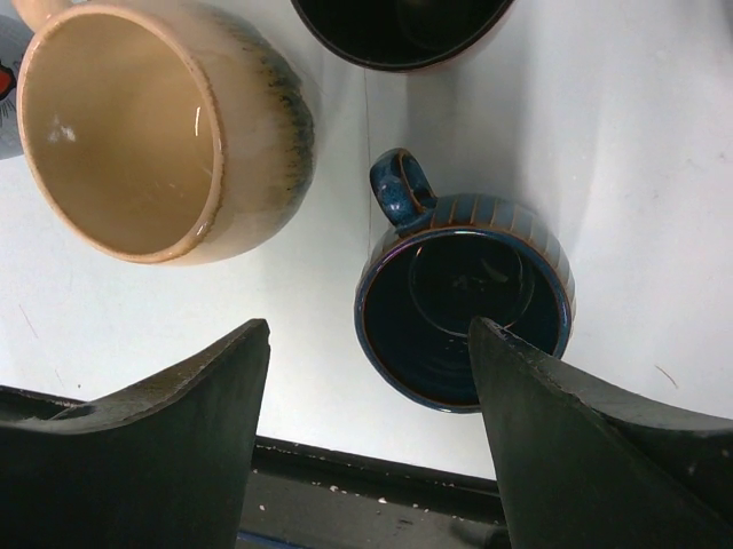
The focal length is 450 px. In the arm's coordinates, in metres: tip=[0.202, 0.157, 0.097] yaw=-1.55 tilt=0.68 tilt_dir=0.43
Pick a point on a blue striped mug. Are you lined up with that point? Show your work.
Blue striped mug: pixel (459, 257)
Where the gripper would land if lowered straight down: (413, 276)
Gap right in the picture ≈ 0.020 m
Gap up in the picture ≈ 0.009 m
Picture right, in the arm's axes = (cos(yaw), sin(yaw)) = (cos(-1.55), sin(-1.55)) = (0.021, -1.000)
Picture up, in the arm's axes = (-sin(yaw), cos(yaw)) = (1.000, 0.021)
Move = gap right · picture right + gap up · picture up = 0.020 · (0.021, -1.000) + 0.009 · (1.000, 0.021) = (0.009, -0.020) m
Target = tip + move = (0.202, 0.157) + (0.009, -0.020) = (0.211, 0.137) m
Length of the move = √(0.009² + (-0.020)²) = 0.022 m
Lined up (within 0.02 m)? 0.022 ≥ 0.02, so no
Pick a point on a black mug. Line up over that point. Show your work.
Black mug: pixel (418, 29)
Where the gripper would land if lowered straight down: (413, 276)
Gap right in the picture ≈ -0.001 m
Gap up in the picture ≈ 0.106 m
Picture right, in the arm's axes = (cos(yaw), sin(yaw)) = (cos(-1.55), sin(-1.55)) = (0.021, -1.000)
Picture up, in the arm's axes = (-sin(yaw), cos(yaw)) = (1.000, 0.021)
Move = gap right · picture right + gap up · picture up = -0.001 · (0.021, -1.000) + 0.106 · (1.000, 0.021) = (0.106, 0.003) m
Target = tip + move = (0.202, 0.157) + (0.106, 0.003) = (0.308, 0.160) m
Length of the move = √(0.106² + 0.003²) = 0.106 m
Lined up already (within 0.02 m)? 0.106 ≥ 0.02, so no
